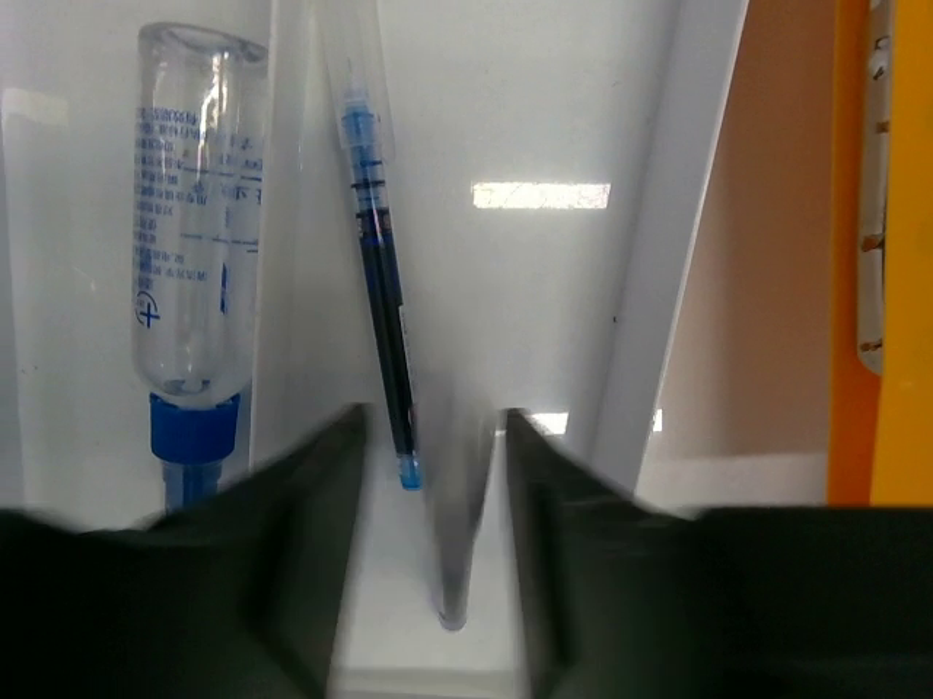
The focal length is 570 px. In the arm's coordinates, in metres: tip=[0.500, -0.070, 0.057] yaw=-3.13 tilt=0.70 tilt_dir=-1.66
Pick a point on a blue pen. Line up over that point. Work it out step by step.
Blue pen: at (382, 291)
Going straight down, the gripper lands at: (431, 392)
Error right in the picture ≈ -0.014 m
Error up in the picture ≈ 0.032 m
Picture right, in the arm's axes = (cos(yaw), sin(yaw)) = (cos(-3.13), sin(-3.13)) = (-1.000, -0.012)
Picture up, in the arm's axes = (-sin(yaw), cos(yaw)) = (0.012, -1.000)
Move = error right × picture right + error up × picture up = -0.014 × (-1.000, -0.012) + 0.032 × (0.012, -1.000) = (0.014, -0.032) m
Goal = tip + move = (0.500, -0.070) + (0.014, -0.032) = (0.514, -0.102) m
Distance to move = √(0.014² + (-0.032)²) = 0.035 m
Lined up before the move (within 0.02 m)? 0.035 ≥ 0.02, so no
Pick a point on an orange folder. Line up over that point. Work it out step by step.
Orange folder: at (882, 439)
Going straight down, the gripper lands at: (431, 392)
Error right in the picture ≈ 0.099 m
Error up in the picture ≈ 0.003 m
Picture right, in the arm's axes = (cos(yaw), sin(yaw)) = (cos(-3.13), sin(-3.13)) = (-1.000, -0.012)
Picture up, in the arm's axes = (-sin(yaw), cos(yaw)) = (0.012, -1.000)
Move = error right × picture right + error up × picture up = 0.099 × (-1.000, -0.012) + 0.003 × (0.012, -1.000) = (-0.099, -0.004) m
Goal = tip + move = (0.500, -0.070) + (-0.099, -0.004) = (0.401, -0.074) m
Distance to move = √((-0.099)² + (-0.004)²) = 0.099 m
Lined up before the move (within 0.02 m)? 0.099 ≥ 0.02, so no
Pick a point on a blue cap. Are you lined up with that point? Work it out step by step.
Blue cap: at (194, 428)
Going straight down, the gripper lands at: (431, 392)
Error right in the picture ≈ -0.063 m
Error up in the picture ≈ -0.002 m
Picture right, in the arm's axes = (cos(yaw), sin(yaw)) = (cos(-3.13), sin(-3.13)) = (-1.000, -0.012)
Picture up, in the arm's axes = (-sin(yaw), cos(yaw)) = (0.012, -1.000)
Move = error right × picture right + error up × picture up = -0.063 × (-1.000, -0.012) + (-0.002) × (0.012, -1.000) = (0.063, 0.003) m
Goal = tip + move = (0.500, -0.070) + (0.063, 0.003) = (0.563, -0.067) m
Distance to move = √(0.063² + 0.003²) = 0.063 m
Lined up (within 0.02 m)? 0.063 ≥ 0.02, so no
